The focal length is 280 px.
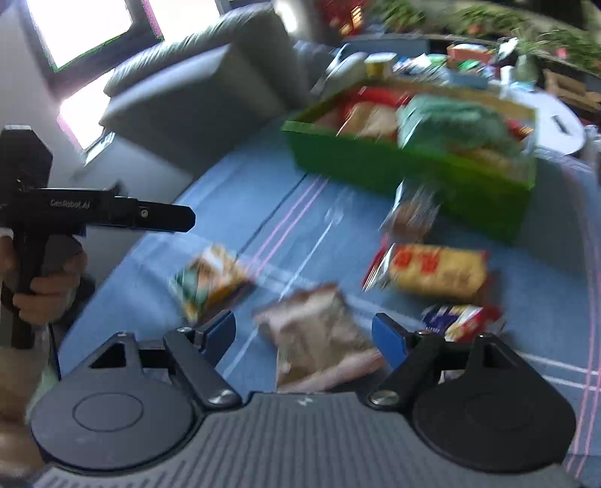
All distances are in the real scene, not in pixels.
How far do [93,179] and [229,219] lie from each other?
34.80 inches

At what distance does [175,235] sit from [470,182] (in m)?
0.31

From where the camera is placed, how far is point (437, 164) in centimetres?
18.3

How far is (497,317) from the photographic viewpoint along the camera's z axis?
0.505 ft

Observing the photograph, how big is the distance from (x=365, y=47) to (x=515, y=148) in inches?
79.03

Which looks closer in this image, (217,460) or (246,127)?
(217,460)

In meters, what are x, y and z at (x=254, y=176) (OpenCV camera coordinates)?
(-0.065, -0.093, 0.346)

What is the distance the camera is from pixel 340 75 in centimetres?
62.2

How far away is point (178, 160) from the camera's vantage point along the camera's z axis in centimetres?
69.4

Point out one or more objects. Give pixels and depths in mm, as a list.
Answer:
- green box (409, 169): 206 mm

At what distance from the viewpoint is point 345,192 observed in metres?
0.28

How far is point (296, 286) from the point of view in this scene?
221mm

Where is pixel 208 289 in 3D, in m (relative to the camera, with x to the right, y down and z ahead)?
(-0.081, 0.033, 0.223)

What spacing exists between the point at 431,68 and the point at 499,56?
30.4 centimetres

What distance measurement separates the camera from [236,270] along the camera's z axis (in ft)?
0.76

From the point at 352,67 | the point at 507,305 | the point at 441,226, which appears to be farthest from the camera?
the point at 352,67

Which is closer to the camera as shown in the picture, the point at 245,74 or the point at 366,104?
the point at 366,104

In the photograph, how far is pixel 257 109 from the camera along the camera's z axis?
1.413 feet
